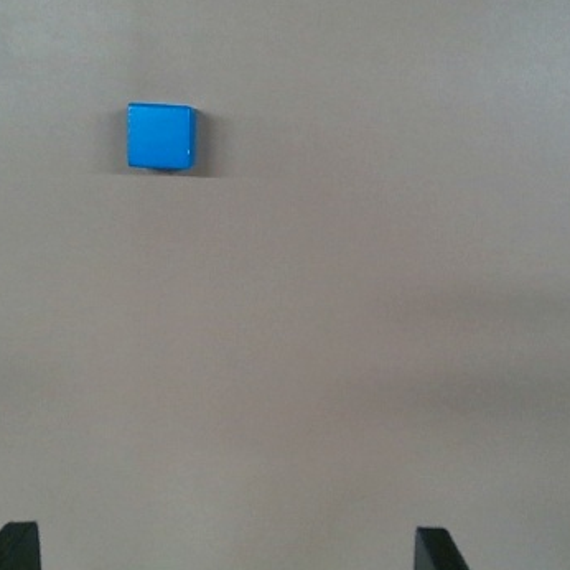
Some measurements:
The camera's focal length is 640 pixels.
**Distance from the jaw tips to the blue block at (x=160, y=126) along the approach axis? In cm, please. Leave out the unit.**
35.7

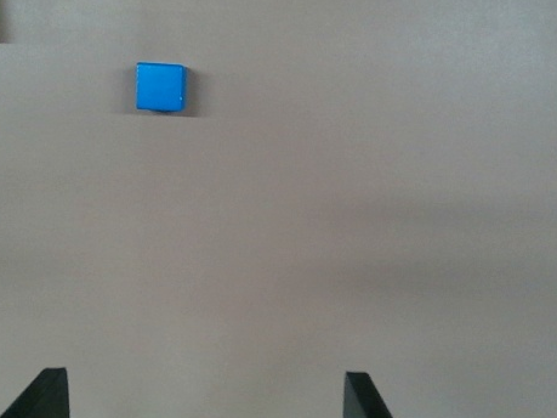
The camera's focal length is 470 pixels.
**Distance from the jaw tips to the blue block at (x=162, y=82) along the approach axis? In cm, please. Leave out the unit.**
36.0

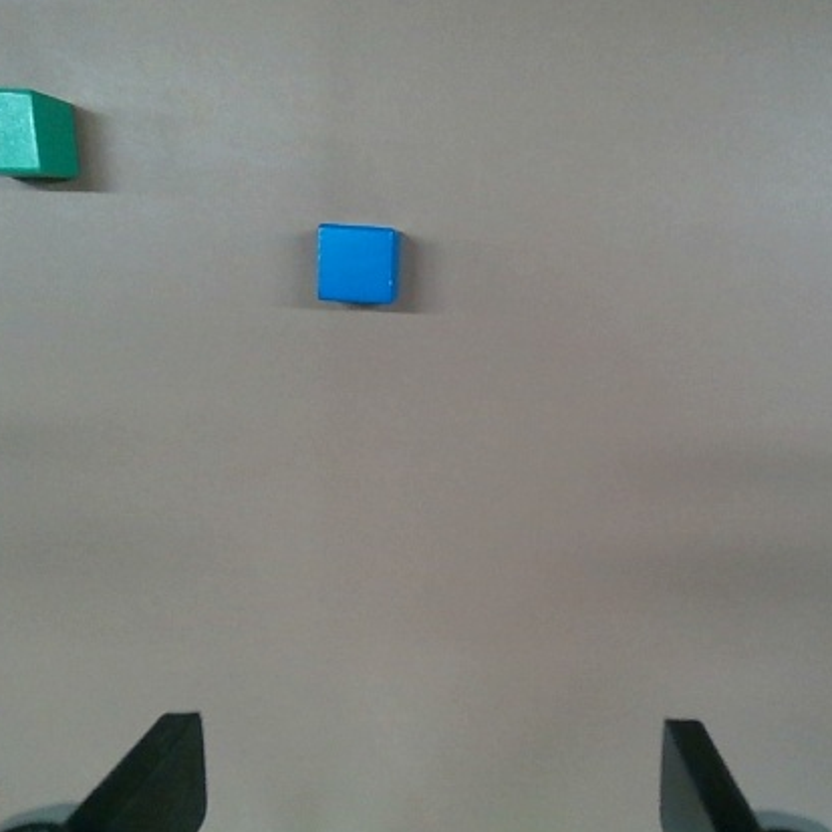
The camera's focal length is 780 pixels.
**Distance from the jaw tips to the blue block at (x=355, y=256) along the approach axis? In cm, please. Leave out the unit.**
36.4

